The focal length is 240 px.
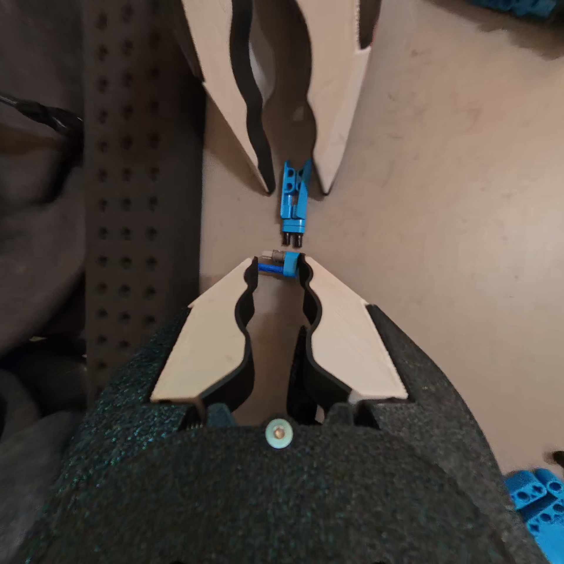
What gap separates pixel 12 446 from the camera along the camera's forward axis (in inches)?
6.78

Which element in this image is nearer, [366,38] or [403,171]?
[366,38]

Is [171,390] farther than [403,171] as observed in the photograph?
No

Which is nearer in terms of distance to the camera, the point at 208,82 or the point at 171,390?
the point at 171,390

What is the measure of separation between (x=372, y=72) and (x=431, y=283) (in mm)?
129

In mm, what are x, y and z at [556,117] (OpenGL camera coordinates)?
(136, 81, -117)

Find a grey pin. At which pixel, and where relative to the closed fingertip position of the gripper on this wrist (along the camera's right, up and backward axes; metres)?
(278, 256), offset (-0.001, 0.001, 0.007)

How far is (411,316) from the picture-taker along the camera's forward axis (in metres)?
0.14

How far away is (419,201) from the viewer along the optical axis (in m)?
0.14

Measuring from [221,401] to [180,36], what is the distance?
0.498 ft

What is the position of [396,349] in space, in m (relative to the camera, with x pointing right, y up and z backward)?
(0.037, -0.022, -0.075)

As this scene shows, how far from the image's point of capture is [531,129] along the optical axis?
0.12 metres

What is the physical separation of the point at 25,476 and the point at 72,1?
14.41 inches

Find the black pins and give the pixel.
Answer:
(298,240)

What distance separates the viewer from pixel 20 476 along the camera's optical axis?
0.528 feet

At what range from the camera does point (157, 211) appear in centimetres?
16.7

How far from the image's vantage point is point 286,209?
0.15 meters

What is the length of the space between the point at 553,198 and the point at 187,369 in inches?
7.27

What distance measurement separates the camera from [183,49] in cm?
10.9
